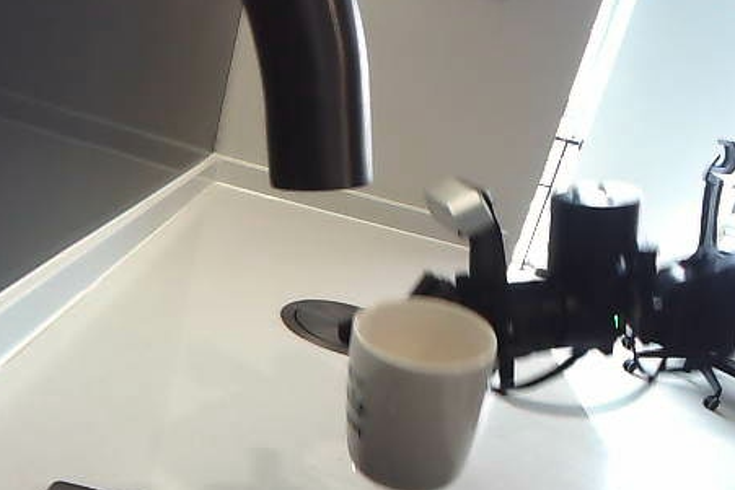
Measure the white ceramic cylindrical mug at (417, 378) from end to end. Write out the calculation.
True size ≈ 12.2 cm
Opposite edges: (399, 489), (431, 297)
Apparent size = sqrt((431 - 399)^2 + (489 - 297)^2) = 195 px
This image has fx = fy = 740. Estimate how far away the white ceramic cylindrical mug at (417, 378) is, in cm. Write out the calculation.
Depth = focal length * true size / apparent size = 740 * 12.2 / 195 = 46.3 cm
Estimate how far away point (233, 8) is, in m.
1.255
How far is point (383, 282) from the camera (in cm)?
111.1
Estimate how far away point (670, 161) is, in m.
4.161
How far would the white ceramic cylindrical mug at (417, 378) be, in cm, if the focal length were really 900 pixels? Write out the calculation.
Depth = focal length * true size / apparent size = 900 * 12.2 / 195 = 56.3 cm
